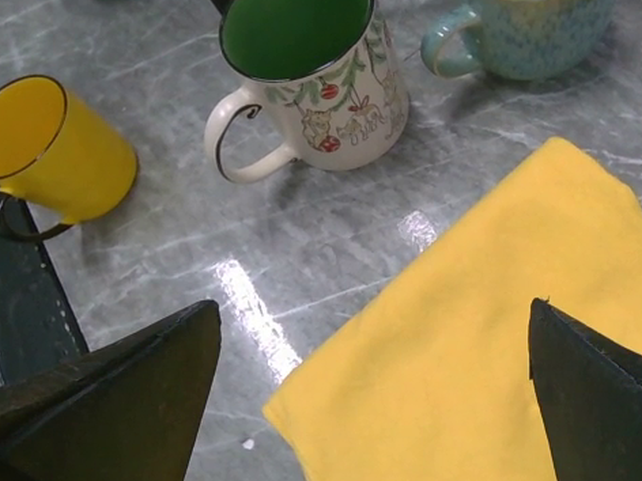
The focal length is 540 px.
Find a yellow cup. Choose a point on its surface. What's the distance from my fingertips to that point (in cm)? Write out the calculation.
Where the fingertips would meet: at (370, 314), depth ≈ 14.9 cm
Yellow cup: at (75, 150), depth ≈ 38.4 cm
Ahead = object depth − fingertip depth = 38.4 − 14.9 = 23.5 cm
Right of the fingertips ≈ -22.2 cm
Down from the fingertips ≈ -9.0 cm
Total distance = √(ahead² + right² + down²) = √(23.5² + (-22.2)² + (-9.0)²) = 33.6 cm
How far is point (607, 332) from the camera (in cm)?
29.4
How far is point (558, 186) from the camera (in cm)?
32.0
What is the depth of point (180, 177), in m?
0.440
